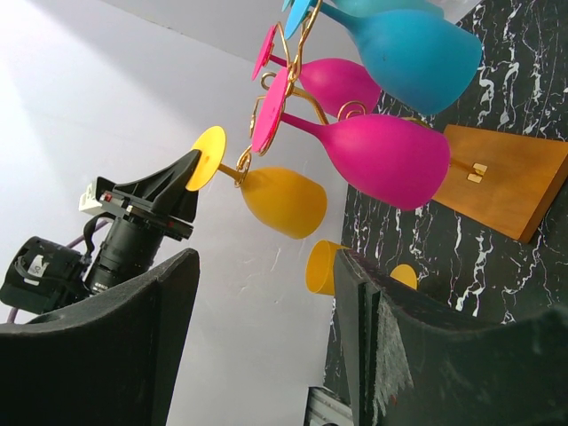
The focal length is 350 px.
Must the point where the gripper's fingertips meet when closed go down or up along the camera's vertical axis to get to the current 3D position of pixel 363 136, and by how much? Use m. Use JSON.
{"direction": "up", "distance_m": 0.087}

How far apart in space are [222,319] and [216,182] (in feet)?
0.978

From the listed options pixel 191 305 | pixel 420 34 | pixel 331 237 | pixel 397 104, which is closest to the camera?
pixel 191 305

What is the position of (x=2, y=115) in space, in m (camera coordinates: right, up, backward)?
(-0.539, 0.192, -0.660)

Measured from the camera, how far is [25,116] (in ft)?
2.210

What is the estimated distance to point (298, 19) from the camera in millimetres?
287

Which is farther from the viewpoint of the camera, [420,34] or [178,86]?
[178,86]

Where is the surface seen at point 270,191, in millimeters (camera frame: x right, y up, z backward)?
(-17, 29, -403)

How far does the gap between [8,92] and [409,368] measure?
2.847 ft

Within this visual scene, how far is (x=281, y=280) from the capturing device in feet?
2.620

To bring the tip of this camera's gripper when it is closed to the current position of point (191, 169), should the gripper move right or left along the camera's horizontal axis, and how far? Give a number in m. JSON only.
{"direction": "left", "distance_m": 0.092}

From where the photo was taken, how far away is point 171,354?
111 mm

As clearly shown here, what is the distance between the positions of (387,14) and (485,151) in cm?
27.0

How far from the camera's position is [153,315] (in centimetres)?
9.5

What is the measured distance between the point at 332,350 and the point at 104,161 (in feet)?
2.036

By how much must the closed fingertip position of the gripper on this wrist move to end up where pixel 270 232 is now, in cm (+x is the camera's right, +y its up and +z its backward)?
(-2.5, -2.2, -66.1)

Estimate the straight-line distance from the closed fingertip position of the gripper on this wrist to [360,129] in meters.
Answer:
0.197

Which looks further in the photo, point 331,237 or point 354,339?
point 331,237

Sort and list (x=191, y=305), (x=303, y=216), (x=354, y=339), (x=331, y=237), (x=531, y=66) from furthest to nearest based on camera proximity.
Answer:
1. (x=331, y=237)
2. (x=531, y=66)
3. (x=303, y=216)
4. (x=191, y=305)
5. (x=354, y=339)

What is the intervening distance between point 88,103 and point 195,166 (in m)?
0.497

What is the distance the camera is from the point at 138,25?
788mm

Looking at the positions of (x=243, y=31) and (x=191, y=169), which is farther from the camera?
(x=243, y=31)

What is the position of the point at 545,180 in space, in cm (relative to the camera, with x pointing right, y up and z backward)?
(29.6, 4.0, -39.2)

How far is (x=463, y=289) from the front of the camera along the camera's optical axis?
47.9 cm

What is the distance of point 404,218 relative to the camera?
639 mm

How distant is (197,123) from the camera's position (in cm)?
79.6

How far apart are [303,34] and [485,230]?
360 millimetres
